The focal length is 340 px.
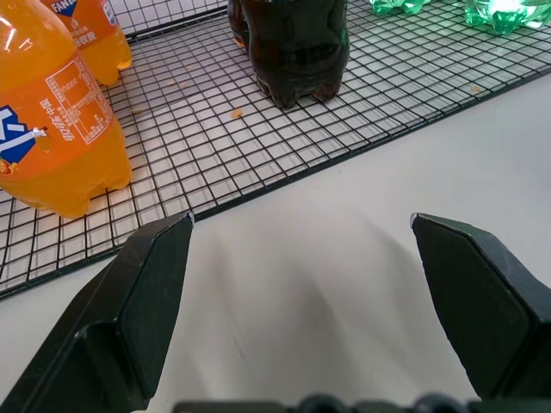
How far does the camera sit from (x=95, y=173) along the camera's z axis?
0.164 m

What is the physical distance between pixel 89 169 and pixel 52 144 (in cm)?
2.0

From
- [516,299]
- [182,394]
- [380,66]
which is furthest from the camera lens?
[380,66]

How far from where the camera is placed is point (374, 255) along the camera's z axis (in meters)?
0.146

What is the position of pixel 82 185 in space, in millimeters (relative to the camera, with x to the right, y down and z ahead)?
(-93, -11, 161)

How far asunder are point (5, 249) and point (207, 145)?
0.391 ft

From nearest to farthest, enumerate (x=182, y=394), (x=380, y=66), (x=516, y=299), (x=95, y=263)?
(x=516, y=299)
(x=182, y=394)
(x=95, y=263)
(x=380, y=66)

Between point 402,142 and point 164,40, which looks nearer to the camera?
point 402,142

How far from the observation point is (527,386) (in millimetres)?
62

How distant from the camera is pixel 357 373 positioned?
0.114 m

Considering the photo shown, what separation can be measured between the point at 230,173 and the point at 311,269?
75mm

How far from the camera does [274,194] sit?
0.179 metres

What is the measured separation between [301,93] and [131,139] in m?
0.115

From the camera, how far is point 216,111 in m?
0.233

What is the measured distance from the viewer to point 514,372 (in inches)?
2.52

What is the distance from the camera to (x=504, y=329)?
0.212ft

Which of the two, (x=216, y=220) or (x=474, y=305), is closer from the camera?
(x=474, y=305)

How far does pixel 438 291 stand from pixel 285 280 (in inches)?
2.62

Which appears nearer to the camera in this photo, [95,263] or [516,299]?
[516,299]

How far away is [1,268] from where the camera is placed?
0.162 meters

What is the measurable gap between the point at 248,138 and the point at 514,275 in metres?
0.168

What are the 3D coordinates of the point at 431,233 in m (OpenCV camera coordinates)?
(0.043, 0.007, 0.094)

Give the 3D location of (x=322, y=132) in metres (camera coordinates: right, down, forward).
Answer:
(0.028, -0.046, 0.206)
